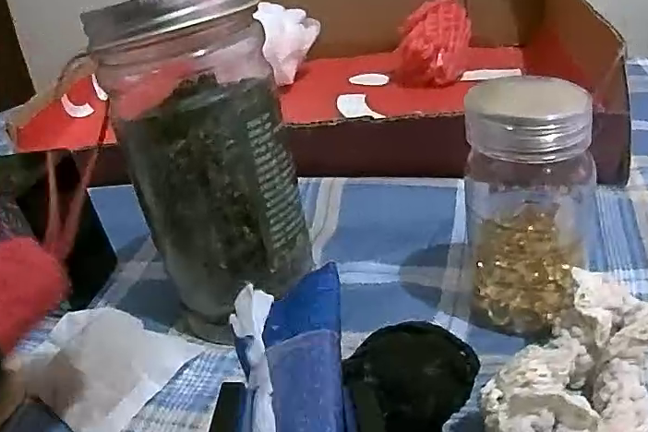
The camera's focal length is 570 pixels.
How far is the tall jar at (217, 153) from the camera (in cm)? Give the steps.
Actual size ≈ 5.4 cm
Edge pixels: (132, 182), (285, 131)
Apparent size = √((285 - 132)² + (182 - 131)²) = 161 px
Depth = focal length · actual size / apparent size = 570 · 5.4 / 161 = 19.1 cm
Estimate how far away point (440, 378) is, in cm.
14.4
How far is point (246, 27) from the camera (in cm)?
16.5
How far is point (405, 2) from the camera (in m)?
0.460
